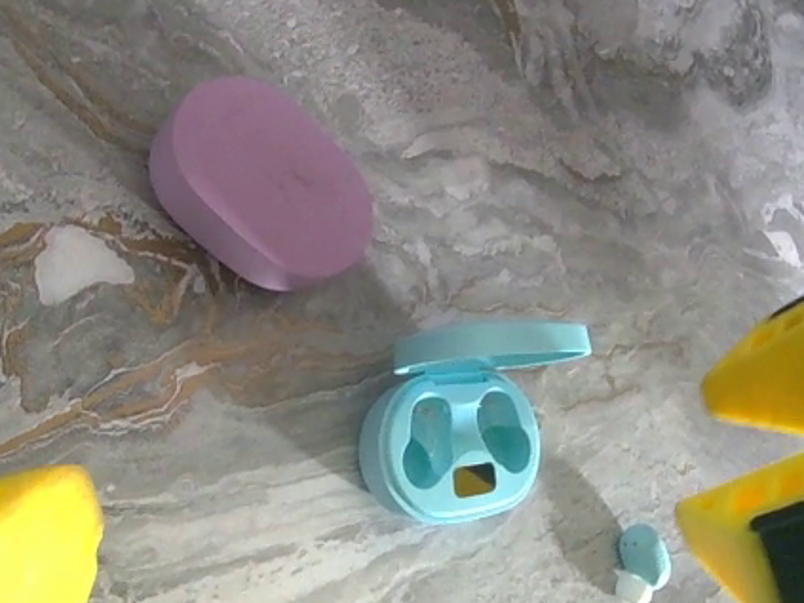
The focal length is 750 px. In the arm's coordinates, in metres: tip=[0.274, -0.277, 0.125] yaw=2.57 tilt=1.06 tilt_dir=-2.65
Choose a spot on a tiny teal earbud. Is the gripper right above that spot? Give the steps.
Tiny teal earbud: at (643, 573)
Spot straight below the gripper: (156, 524)
Offset right in the image ≈ 0.165 m
Offset up in the image ≈ -0.012 m
Image right, in the arm's axes = (cos(yaw), sin(yaw)) = (cos(2.57), sin(2.57)) = (-0.841, 0.541)
Image up, in the arm's axes = (-sin(yaw), cos(yaw)) = (-0.541, -0.841)
Move = offset right × image right + offset up × image up = 0.165 × (-0.841, 0.541) + (-0.012) × (-0.541, -0.841) = (-0.132, 0.099) m
Target = tip + move = (0.274, -0.277) + (-0.132, 0.099) = (0.142, -0.178) m
Length of the move = √((-0.132)² + 0.099²) = 0.165 m
Lined up (within 0.02 m)? 0.165 ≥ 0.02, so no
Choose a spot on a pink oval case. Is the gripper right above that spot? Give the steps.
Pink oval case: at (249, 177)
Spot straight below the gripper: (156, 524)
Offset right in the image ≈ 0.000 m
Offset up in the image ≈ 0.079 m
Image right, in the arm's axes = (cos(yaw), sin(yaw)) = (cos(2.57), sin(2.57)) = (-0.841, 0.541)
Image up, in the arm's axes = (-sin(yaw), cos(yaw)) = (-0.541, -0.841)
Move = offset right × image right + offset up × image up = 0.000 × (-0.841, 0.541) + 0.079 × (-0.541, -0.841) = (-0.043, -0.066) m
Target = tip + move = (0.274, -0.277) + (-0.043, -0.066) = (0.231, -0.343) m
Length of the move = √((-0.043)² + (-0.066)²) = 0.079 m
Lined up (within 0.02 m)? 0.079 ≥ 0.02, so no
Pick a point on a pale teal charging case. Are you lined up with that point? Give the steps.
Pale teal charging case: at (449, 447)
Spot straight below the gripper: (156, 524)
Offset right in the image ≈ 0.073 m
Offset up in the image ≈ 0.022 m
Image right, in the arm's axes = (cos(yaw), sin(yaw)) = (cos(2.57), sin(2.57)) = (-0.841, 0.541)
Image up, in the arm's axes = (-sin(yaw), cos(yaw)) = (-0.541, -0.841)
Move = offset right × image right + offset up × image up = 0.073 × (-0.841, 0.541) + 0.022 × (-0.541, -0.841) = (-0.073, 0.021) m
Target = tip + move = (0.274, -0.277) + (-0.073, 0.021) = (0.201, -0.256) m
Length of the move = √((-0.073)² + 0.021²) = 0.076 m
Lined up (within 0.02 m)? 0.076 ≥ 0.02, so no
